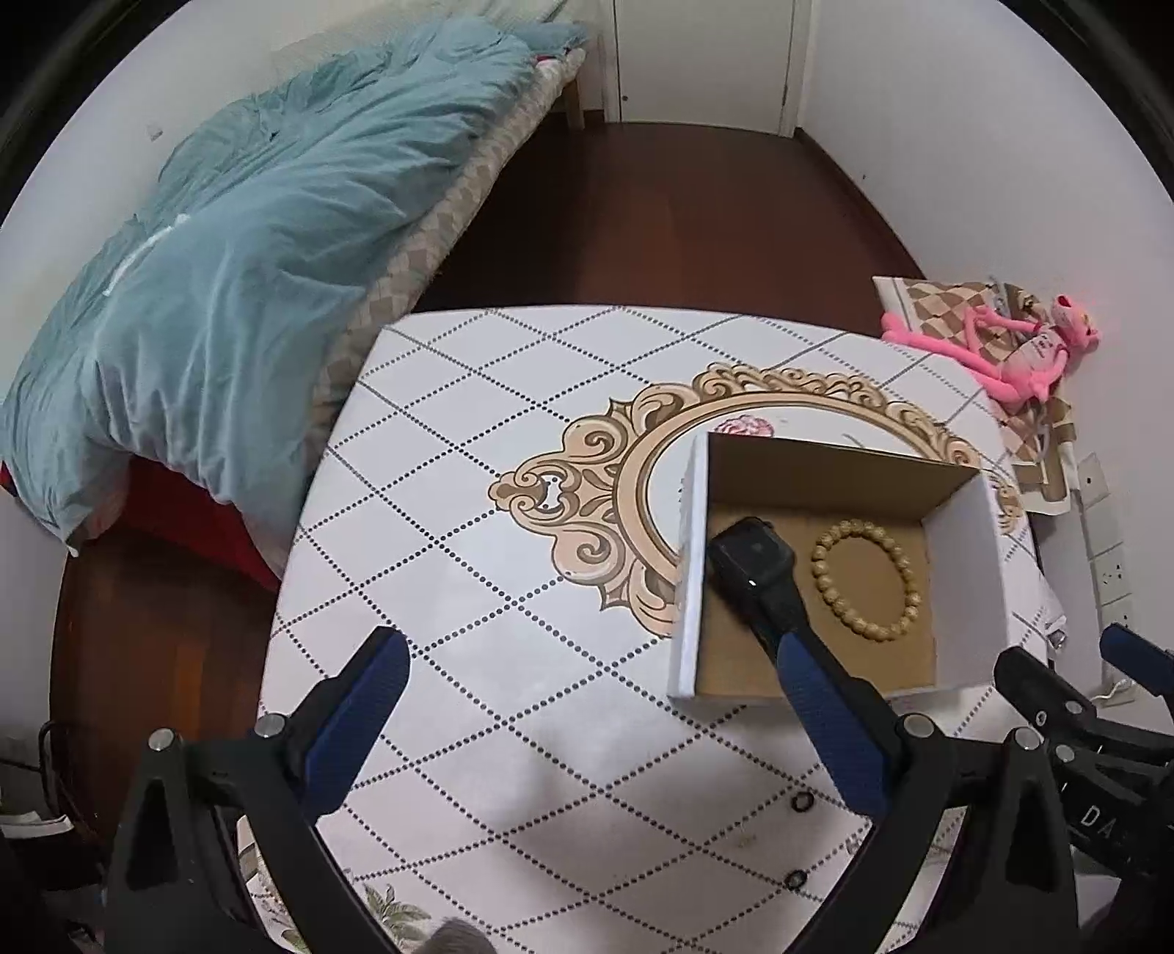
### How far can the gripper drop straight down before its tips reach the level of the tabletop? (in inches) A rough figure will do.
5

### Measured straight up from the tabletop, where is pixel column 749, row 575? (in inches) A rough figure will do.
2

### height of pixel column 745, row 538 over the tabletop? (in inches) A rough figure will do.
2

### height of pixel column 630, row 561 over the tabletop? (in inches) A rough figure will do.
0

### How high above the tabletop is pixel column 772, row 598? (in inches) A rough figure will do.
2

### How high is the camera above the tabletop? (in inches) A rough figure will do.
10

